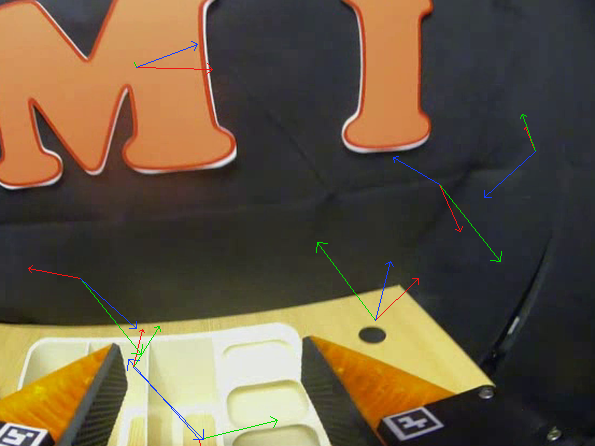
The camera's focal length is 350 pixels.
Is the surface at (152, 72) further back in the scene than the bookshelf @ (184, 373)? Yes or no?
No
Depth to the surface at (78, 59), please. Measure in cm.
About 31.0 centimetres from the camera.
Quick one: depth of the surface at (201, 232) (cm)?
49.6 centimetres from the camera.
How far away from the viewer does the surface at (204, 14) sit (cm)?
Depth: 32.5 centimetres.
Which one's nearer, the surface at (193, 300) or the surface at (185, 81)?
The surface at (185, 81) is nearer.
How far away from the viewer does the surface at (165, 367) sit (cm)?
The depth is 39.0 centimetres.
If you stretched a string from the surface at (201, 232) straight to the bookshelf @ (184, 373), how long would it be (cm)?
Around 23.3 centimetres.
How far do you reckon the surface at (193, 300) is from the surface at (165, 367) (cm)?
~22.2 centimetres
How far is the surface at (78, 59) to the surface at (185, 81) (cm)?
About 14.2 centimetres.
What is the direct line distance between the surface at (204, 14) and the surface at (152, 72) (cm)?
roughly 10.4 centimetres
